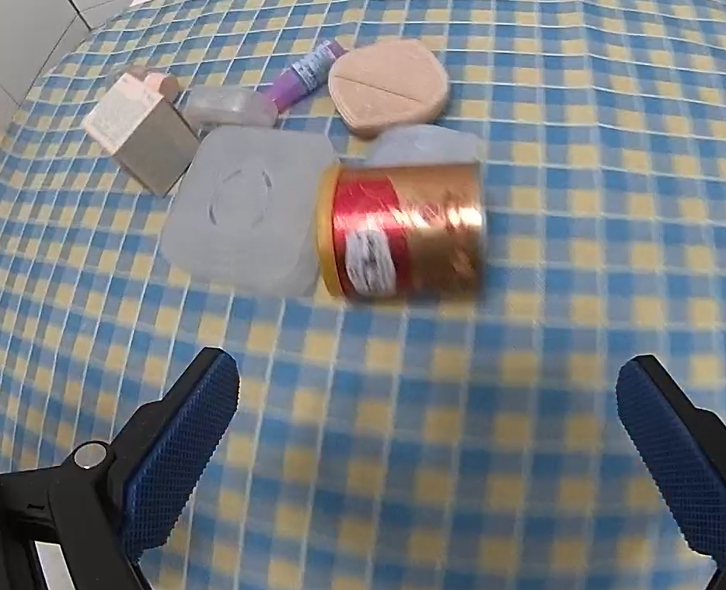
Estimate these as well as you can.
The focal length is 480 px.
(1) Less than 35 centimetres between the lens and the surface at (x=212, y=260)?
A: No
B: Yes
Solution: B
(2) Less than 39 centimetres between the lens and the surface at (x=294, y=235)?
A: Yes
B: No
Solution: A
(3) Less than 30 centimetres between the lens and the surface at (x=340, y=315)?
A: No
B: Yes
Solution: B
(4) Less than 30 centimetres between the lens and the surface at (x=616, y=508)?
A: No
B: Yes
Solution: B
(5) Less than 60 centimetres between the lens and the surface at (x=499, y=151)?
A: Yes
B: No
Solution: A
